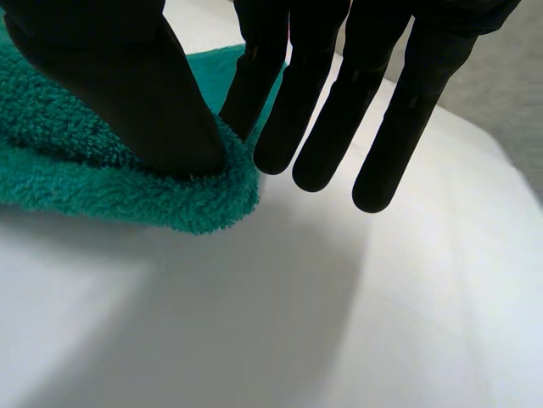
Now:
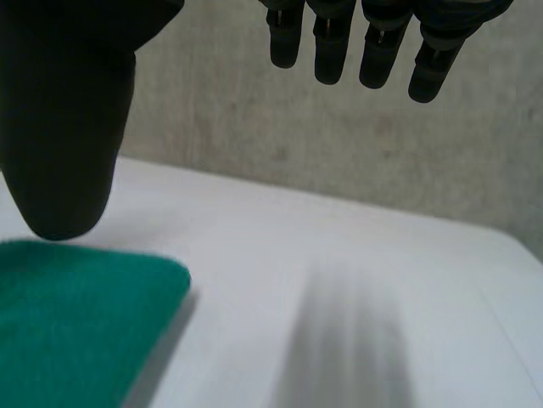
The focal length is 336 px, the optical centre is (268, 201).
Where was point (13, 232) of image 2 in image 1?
out of view
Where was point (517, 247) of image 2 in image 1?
[494, 145]
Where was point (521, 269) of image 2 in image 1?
[488, 156]
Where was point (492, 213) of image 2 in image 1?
[486, 110]
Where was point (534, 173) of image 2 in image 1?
out of view
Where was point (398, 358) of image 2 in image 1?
[340, 163]
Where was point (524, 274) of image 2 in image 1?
[489, 160]
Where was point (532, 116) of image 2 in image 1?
out of view
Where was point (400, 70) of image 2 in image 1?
out of view
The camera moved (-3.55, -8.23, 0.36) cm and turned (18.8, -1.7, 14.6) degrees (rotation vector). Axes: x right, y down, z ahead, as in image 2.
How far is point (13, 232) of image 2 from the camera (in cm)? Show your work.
Same point in image 1: out of view, so can't triangulate
Depth ≈ 37.6 cm
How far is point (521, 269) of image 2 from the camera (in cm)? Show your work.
Same point in image 1: (488, 156)
Lens distortion: small
With the camera's turn undone = (488, 156) rotated by (-18.8, 1.7, -14.6) degrees = (494, 210)
Disparity in y = 210 − 269 = -59 px
Pixels from centre = 210 − 201 = 9 px
Depth = (focal length × move down − pixels from centre × move ahead) / disparity = (336 × (-8.23) − 9 × 0.36) / (-59) = (-2765.28 − 3.24) / (-59) = -2768.52 / (-59) = 46.9 cm
